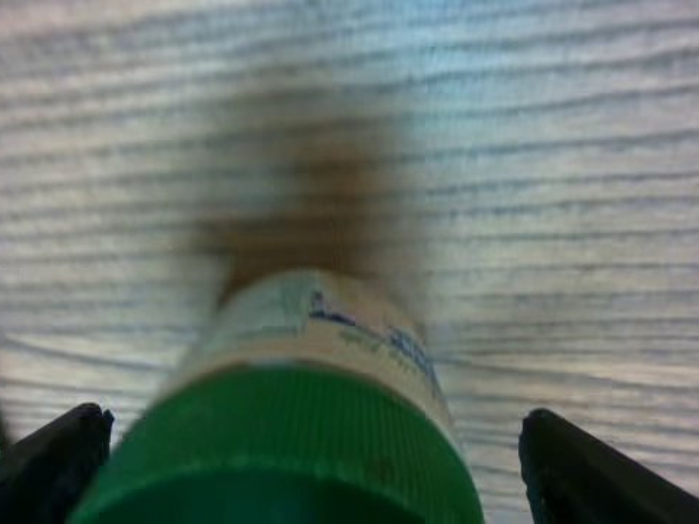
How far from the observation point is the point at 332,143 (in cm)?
12.6

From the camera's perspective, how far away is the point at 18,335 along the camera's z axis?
0.139 m

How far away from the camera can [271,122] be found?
125mm

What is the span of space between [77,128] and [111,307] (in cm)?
5.2

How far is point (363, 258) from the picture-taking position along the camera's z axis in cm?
13.4

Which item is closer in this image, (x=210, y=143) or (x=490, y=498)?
(x=210, y=143)

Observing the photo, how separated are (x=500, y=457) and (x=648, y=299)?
6.5cm

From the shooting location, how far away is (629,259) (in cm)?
13.5

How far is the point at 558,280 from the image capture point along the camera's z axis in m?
0.136

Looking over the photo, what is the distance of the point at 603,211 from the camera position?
131mm

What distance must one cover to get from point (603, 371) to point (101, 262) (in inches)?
5.96

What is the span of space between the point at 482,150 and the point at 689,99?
5.4cm

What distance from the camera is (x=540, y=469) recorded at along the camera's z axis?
97mm

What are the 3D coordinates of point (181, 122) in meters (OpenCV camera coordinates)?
(-0.045, -0.037, 0.125)

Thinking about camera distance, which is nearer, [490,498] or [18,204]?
[18,204]

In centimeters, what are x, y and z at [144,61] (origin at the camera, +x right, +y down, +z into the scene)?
(-5.4, -5.3, 12.1)
